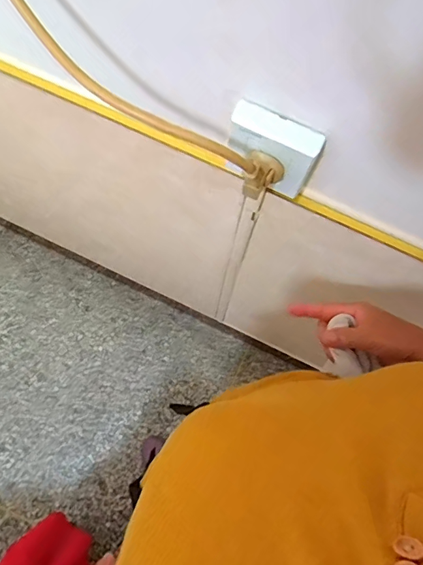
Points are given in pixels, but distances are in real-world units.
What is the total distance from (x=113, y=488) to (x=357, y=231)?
3.614ft

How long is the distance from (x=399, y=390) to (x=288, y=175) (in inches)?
9.00

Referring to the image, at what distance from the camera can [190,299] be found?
1.209 meters

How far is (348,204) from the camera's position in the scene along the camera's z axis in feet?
1.612

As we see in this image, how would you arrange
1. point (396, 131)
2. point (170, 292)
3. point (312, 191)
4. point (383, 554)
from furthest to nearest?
point (170, 292) > point (312, 191) > point (396, 131) > point (383, 554)

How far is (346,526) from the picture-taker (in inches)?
7.65

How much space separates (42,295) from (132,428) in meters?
0.498

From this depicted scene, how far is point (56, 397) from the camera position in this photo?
4.379 feet

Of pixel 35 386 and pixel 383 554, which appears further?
pixel 35 386

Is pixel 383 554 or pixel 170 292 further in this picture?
pixel 170 292

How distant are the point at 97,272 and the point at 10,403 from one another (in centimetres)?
46.5

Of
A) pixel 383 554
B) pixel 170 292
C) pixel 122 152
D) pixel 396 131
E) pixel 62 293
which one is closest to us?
pixel 383 554

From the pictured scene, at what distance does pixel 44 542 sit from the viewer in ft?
3.053

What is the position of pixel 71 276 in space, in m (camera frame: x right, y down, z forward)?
(-0.447, -0.018, 1.436)

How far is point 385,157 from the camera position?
0.417m

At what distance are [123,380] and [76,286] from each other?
0.332 meters

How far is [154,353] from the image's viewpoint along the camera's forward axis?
1376mm

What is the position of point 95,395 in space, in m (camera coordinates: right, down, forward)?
(-0.345, 0.338, 1.340)

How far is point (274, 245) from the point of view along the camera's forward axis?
2.123ft

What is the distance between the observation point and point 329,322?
0.545m

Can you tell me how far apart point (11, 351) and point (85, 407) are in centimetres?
28.7

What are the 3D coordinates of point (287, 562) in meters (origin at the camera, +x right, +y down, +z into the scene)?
(0.031, 0.115, 0.185)
